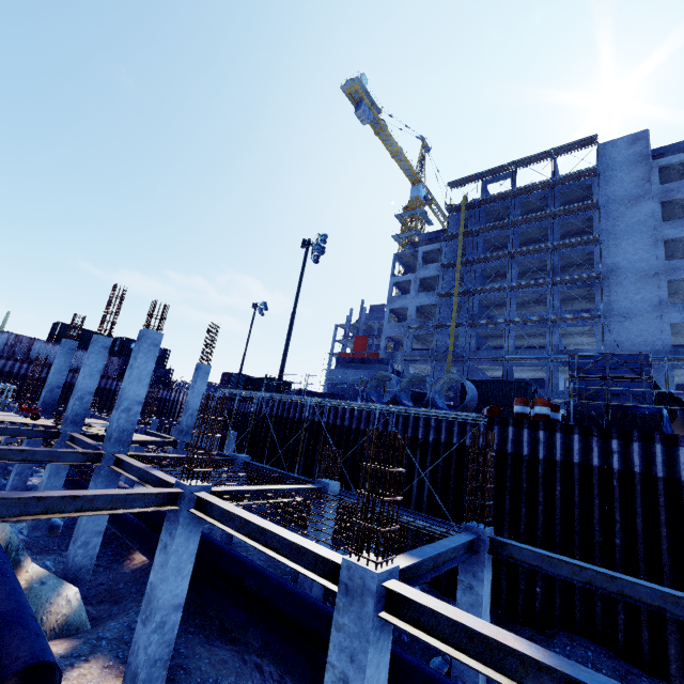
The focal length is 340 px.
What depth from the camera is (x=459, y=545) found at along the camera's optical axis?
24.8 ft

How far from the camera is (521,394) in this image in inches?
1164

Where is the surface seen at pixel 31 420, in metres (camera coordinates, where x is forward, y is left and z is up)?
(15.04, 13.65, -3.45)

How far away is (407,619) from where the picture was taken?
4.41 meters

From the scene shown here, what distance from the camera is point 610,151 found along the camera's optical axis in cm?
3594

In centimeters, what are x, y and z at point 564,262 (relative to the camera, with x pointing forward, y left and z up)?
(3778, -2462, 880)

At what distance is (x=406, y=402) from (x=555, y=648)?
371 inches

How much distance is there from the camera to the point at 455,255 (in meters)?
43.5

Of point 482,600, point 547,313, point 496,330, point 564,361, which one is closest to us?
point 482,600

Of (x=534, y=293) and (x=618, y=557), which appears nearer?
(x=618, y=557)

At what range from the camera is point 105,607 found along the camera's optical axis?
10891 mm

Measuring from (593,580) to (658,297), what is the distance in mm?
33333

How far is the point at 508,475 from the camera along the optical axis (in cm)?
1218

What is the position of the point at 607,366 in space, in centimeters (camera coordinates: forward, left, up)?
(1208, -938, -85)

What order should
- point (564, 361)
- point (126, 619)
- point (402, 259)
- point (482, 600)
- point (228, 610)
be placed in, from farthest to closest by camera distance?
point (402, 259), point (564, 361), point (126, 619), point (228, 610), point (482, 600)

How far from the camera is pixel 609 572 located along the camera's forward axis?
275 inches

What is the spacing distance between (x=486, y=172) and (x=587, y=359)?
38548mm

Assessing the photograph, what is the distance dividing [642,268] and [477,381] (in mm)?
18062

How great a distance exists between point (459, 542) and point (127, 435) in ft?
34.0

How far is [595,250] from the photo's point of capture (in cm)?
3403

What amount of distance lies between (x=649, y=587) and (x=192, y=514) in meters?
9.30

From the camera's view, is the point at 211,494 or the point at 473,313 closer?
the point at 211,494

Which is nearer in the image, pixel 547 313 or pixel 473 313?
pixel 547 313
